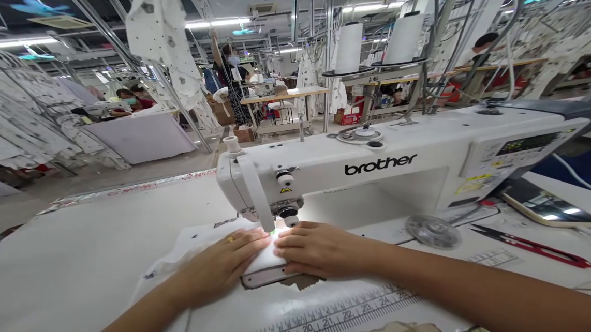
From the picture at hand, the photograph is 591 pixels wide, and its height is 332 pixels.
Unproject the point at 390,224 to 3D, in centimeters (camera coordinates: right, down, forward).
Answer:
(16.9, 13.7, 31.0)

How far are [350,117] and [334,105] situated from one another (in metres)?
0.434

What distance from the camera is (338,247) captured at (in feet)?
0.739

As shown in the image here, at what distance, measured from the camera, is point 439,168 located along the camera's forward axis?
24.0 cm

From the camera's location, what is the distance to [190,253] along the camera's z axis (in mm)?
255

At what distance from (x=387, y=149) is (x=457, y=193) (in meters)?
0.221

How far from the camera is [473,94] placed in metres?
3.294

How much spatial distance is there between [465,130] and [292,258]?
1.033 ft

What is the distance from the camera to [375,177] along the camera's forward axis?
20.8 centimetres

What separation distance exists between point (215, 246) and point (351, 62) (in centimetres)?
55.3

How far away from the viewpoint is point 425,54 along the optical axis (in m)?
0.401

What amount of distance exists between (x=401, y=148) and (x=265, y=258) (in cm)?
27.9

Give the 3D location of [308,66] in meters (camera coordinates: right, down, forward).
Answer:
(0.179, -1.883, 2.248)

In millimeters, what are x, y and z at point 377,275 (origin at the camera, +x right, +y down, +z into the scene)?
(104, 186, 223)

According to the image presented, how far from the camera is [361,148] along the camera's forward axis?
0.187m

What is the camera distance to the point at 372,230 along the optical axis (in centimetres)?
30.2

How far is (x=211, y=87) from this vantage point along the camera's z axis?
551.4 centimetres

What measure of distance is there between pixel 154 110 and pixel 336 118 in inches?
108.71
